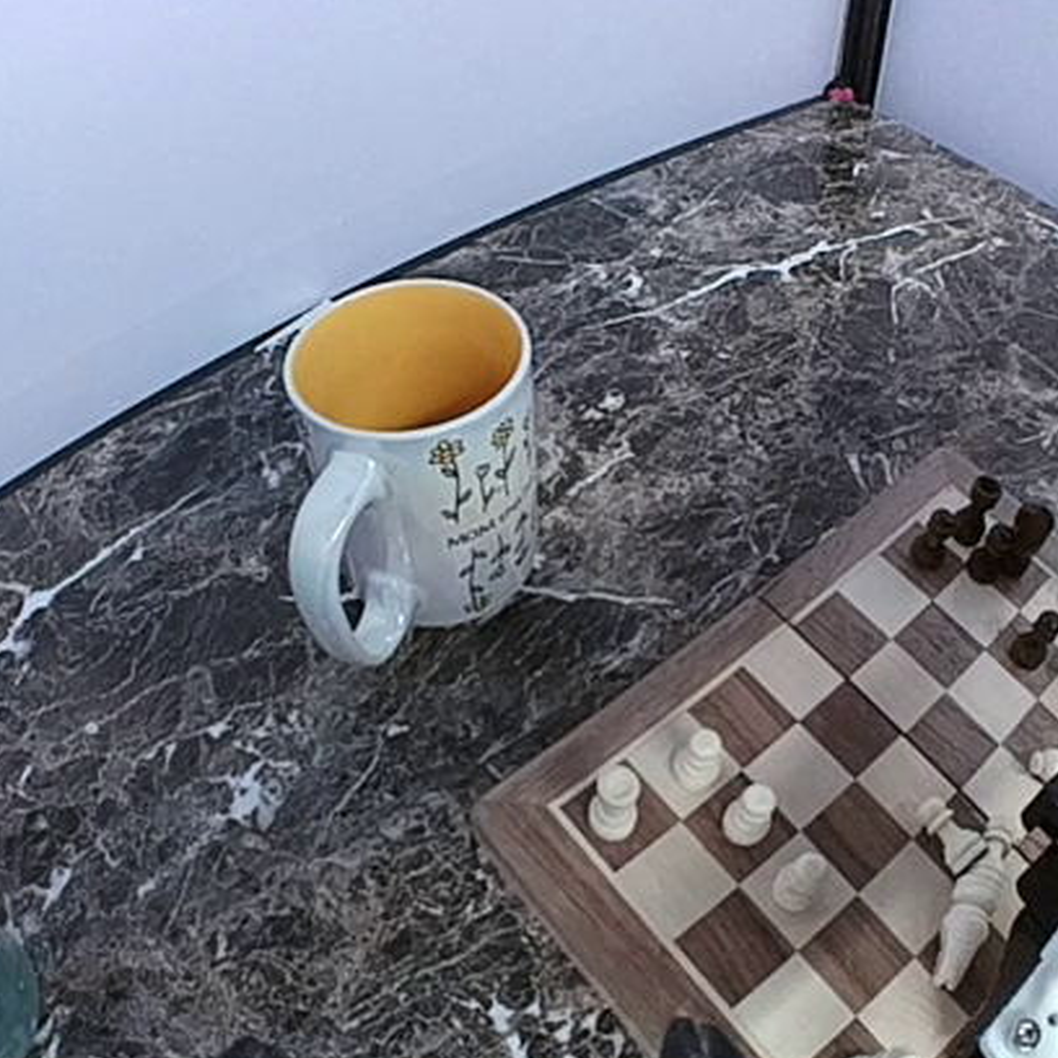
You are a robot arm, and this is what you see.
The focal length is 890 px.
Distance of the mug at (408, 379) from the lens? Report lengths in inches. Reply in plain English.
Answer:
Looks like 13.8 in.
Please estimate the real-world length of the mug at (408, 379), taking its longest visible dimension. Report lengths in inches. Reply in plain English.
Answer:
That's around 5.4 in.
